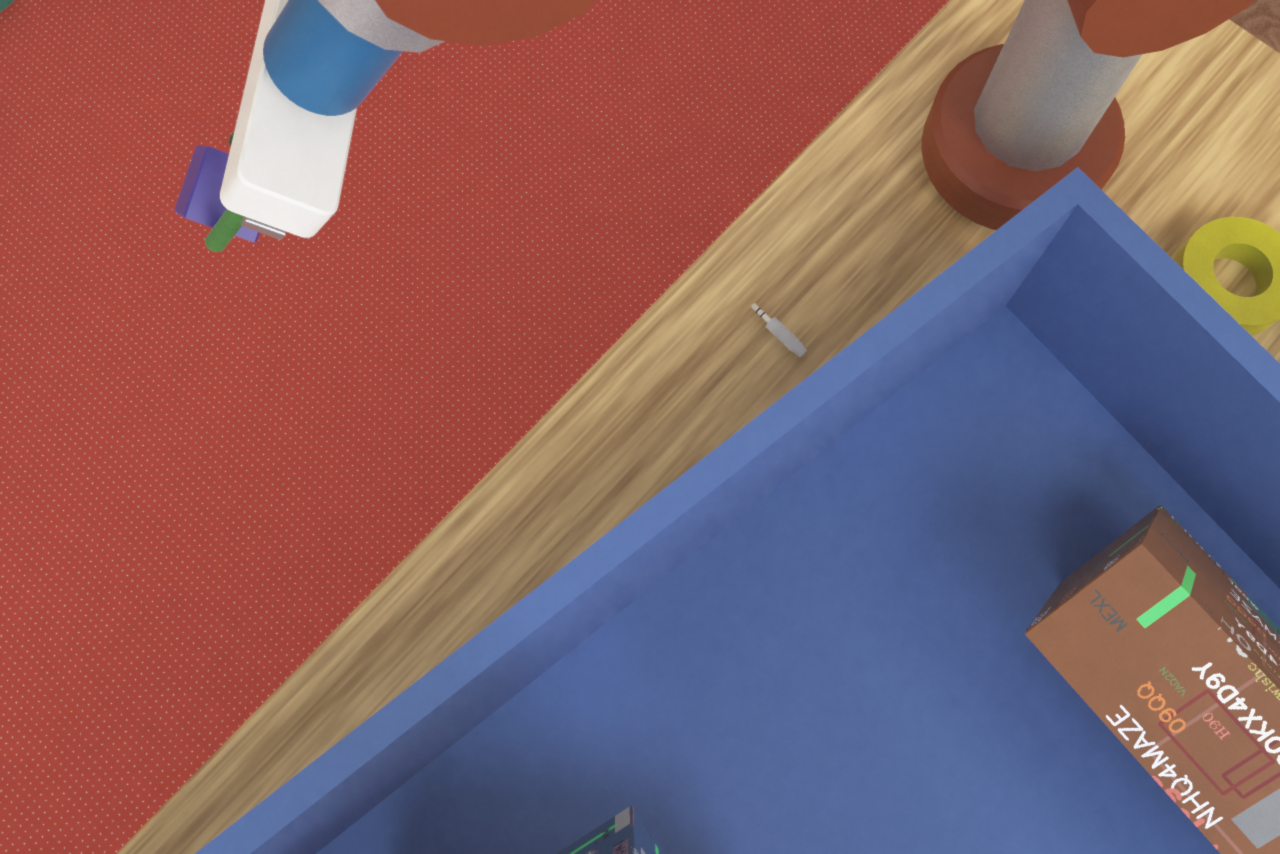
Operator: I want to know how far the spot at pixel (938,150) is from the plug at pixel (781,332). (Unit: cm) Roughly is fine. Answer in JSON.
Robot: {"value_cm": 13}
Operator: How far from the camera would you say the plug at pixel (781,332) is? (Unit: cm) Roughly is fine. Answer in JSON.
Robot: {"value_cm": 65}
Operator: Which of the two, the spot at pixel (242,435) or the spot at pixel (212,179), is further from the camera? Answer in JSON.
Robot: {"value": "spot at pixel (242,435)"}
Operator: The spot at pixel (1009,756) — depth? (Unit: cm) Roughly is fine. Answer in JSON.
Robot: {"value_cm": 59}
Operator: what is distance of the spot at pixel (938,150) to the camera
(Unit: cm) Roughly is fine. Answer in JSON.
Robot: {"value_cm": 66}
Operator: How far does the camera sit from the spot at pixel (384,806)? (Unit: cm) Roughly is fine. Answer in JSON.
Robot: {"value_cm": 58}
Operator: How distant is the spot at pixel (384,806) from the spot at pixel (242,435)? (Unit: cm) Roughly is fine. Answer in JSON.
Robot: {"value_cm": 112}
